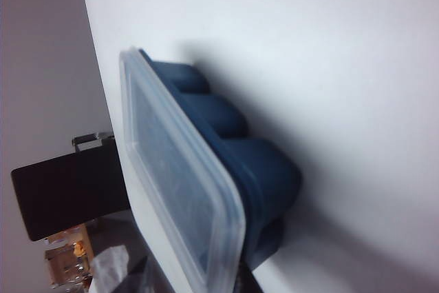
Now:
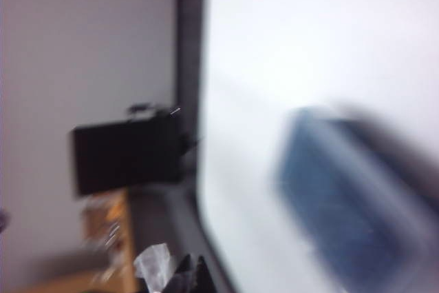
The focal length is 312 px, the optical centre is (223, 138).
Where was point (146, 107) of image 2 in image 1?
[94, 133]
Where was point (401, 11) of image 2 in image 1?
out of view
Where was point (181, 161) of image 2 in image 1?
hidden
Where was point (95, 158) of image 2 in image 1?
[43, 196]
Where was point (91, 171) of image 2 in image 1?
[41, 211]
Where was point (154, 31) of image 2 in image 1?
[92, 56]
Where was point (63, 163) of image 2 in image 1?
[14, 210]
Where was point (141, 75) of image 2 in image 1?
[85, 103]
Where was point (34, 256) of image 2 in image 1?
out of view
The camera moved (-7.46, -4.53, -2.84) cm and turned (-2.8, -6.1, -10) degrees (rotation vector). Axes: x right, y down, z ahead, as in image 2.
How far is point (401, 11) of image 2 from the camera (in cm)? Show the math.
In image 1: out of view, so can't triangulate
Estimated depth: about 16.7 cm
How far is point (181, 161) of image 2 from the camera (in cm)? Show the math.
In image 1: hidden, so can't triangulate
Estimated depth: about 207.1 cm
